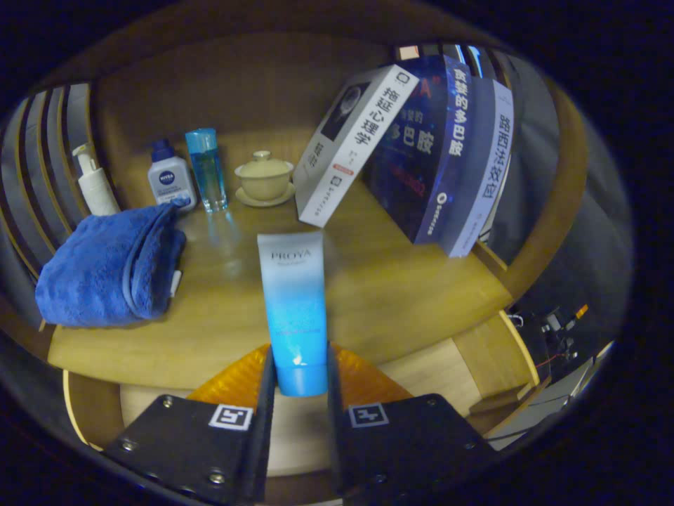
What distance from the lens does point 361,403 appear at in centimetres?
7.1

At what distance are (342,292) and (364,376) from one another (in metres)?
0.112

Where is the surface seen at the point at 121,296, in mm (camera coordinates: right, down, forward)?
(-166, 37, 117)

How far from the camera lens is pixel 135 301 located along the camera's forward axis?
4.89 inches

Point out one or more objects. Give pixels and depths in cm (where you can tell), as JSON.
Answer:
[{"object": "folded blue towel", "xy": [111, 263], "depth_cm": 12.2}, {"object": "clear blue bottle", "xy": [206, 169]}, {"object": "white pump bottle", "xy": [94, 183]}, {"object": "blue-and-white cosmetic tube", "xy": [293, 295], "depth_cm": 12.3}, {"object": "saucer", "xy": [266, 202], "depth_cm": 29.7}, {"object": "wooden countertop", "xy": [396, 295], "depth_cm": 20.6}]

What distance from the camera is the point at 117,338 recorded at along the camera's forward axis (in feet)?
0.403

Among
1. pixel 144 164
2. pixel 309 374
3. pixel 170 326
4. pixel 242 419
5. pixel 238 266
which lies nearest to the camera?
pixel 242 419

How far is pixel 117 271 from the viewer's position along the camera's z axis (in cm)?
12.1

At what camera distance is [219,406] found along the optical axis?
57 millimetres

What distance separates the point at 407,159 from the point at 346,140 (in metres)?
0.086

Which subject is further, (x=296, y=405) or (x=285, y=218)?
(x=285, y=218)

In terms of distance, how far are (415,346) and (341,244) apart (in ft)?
0.486

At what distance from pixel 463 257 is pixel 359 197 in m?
0.193

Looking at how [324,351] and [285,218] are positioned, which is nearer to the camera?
[324,351]

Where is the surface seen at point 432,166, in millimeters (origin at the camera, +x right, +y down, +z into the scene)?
(101, -102, 209)

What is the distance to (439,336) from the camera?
0.173m

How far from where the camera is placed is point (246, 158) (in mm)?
333

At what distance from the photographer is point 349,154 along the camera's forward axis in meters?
0.222
